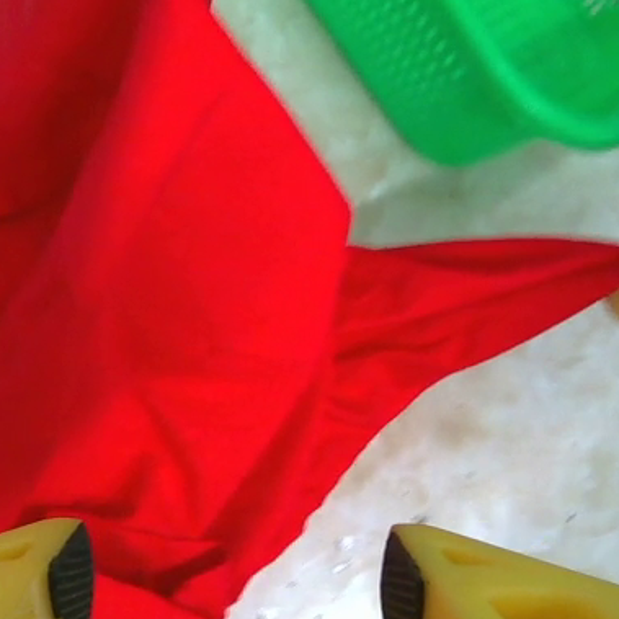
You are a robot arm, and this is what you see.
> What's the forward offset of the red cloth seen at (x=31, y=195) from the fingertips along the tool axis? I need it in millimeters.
155 mm or so.
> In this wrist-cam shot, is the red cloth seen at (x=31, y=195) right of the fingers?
no
